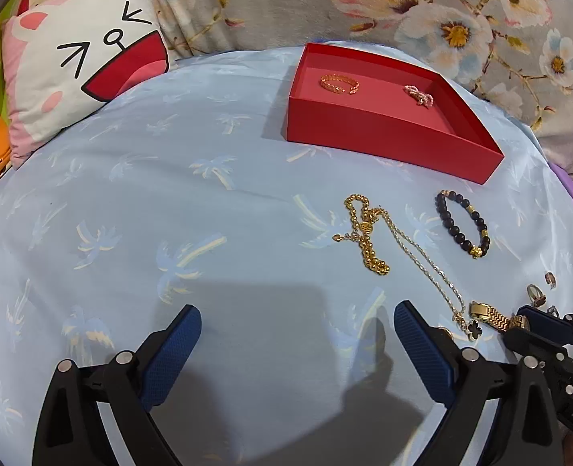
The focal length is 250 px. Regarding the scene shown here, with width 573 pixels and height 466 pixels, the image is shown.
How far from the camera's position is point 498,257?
0.508 feet

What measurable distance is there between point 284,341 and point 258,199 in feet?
0.328

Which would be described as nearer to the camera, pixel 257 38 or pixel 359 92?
pixel 359 92

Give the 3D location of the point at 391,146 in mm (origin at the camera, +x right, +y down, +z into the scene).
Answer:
(101, -84, 212)

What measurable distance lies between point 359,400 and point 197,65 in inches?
18.15

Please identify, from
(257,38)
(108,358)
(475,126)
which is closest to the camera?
(108,358)

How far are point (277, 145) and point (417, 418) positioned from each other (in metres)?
0.236

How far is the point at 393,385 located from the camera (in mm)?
99

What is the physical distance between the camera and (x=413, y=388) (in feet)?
0.317

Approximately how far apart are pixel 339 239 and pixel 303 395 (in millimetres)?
97

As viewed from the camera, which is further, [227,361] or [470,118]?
[470,118]

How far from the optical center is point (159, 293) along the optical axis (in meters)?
0.122

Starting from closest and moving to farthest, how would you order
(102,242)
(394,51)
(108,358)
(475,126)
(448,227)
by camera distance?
(108,358) < (102,242) < (448,227) < (475,126) < (394,51)

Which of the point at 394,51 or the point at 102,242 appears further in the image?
the point at 394,51

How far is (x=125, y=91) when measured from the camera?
30.8 centimetres

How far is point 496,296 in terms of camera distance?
13.1 cm

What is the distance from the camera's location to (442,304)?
0.129 metres

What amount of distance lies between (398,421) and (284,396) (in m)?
0.059

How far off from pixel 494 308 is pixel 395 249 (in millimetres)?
93

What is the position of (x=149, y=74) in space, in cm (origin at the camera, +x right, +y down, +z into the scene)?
(-24.9, -28.3, 32.6)

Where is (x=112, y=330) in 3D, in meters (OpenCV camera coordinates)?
(-0.097, 0.053, 0.104)

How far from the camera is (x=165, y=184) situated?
17.8 cm

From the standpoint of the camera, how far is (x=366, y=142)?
0.707ft
